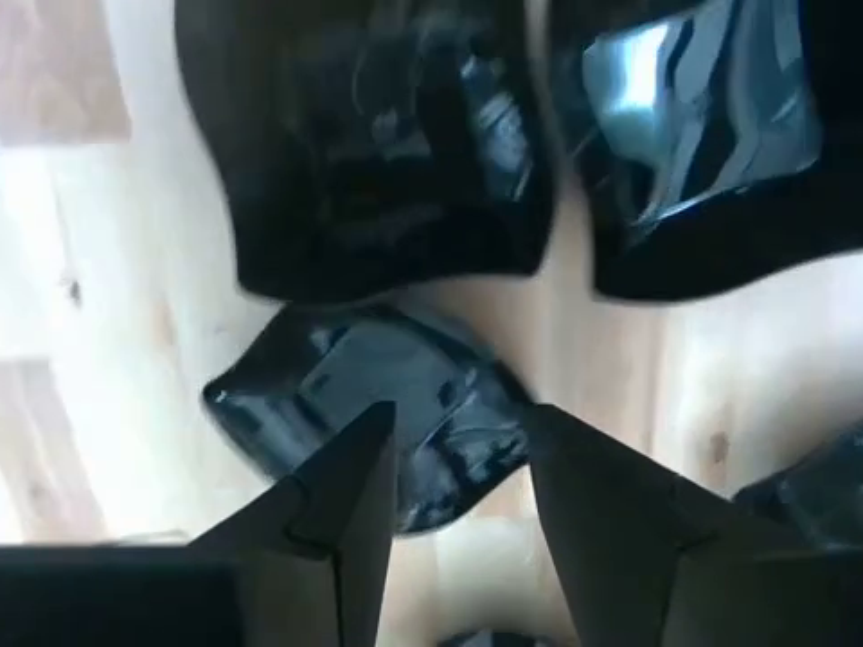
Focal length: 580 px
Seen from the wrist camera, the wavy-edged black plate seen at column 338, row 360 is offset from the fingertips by 3cm left.
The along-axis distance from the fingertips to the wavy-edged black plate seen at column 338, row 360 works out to 7cm.
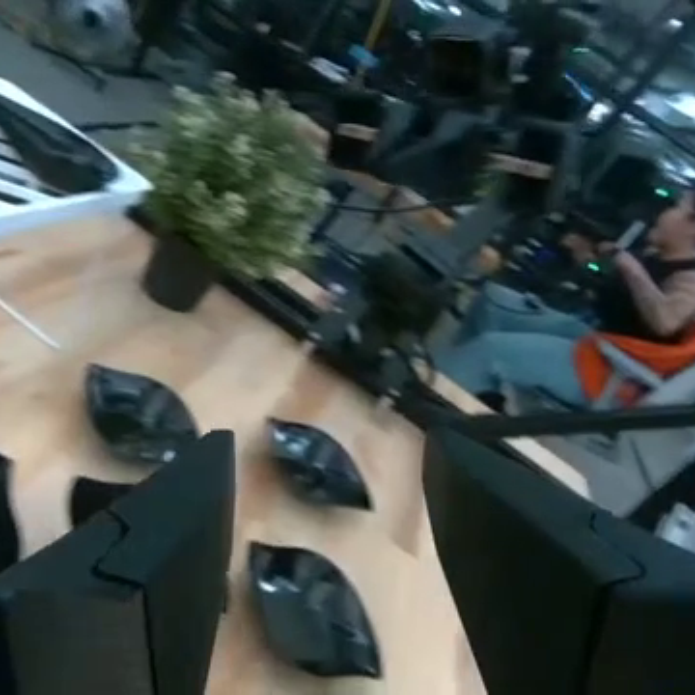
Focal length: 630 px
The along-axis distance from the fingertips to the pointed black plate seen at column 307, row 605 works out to 22cm.
